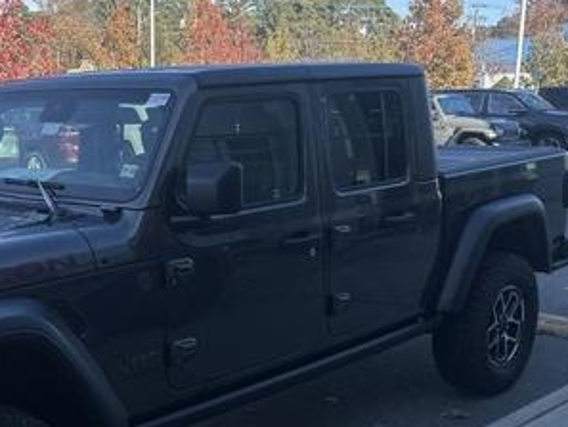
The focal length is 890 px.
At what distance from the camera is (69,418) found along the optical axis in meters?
3.17

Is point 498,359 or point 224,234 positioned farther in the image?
point 498,359

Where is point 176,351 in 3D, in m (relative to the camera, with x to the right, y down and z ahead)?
(-0.42, 0.54, 3.44)

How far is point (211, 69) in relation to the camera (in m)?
3.84

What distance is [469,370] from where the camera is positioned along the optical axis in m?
5.22

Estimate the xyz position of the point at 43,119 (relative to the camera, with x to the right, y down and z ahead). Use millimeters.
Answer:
(-1086, -425, 3981)

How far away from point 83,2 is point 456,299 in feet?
258

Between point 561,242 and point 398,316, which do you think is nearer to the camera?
point 398,316

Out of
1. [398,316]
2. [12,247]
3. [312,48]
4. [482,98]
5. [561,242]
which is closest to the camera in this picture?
[12,247]

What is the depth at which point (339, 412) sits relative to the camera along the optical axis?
5.16 m

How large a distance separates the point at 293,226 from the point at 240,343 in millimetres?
590

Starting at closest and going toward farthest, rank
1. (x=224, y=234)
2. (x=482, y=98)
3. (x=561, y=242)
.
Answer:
(x=224, y=234), (x=561, y=242), (x=482, y=98)

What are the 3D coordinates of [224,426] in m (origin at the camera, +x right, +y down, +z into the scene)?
(-0.33, 1.19, 4.91)

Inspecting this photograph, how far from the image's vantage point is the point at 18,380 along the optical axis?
3.01 meters

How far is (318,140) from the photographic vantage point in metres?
4.19

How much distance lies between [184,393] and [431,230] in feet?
6.28

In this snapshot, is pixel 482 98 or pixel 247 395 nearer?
pixel 247 395

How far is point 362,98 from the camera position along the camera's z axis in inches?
179

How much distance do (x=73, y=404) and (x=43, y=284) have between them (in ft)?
1.54

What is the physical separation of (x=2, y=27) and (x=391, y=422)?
1162 cm

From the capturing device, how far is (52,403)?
10.3ft

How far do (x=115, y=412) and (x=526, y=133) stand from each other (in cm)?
1935

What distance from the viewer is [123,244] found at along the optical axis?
326 centimetres
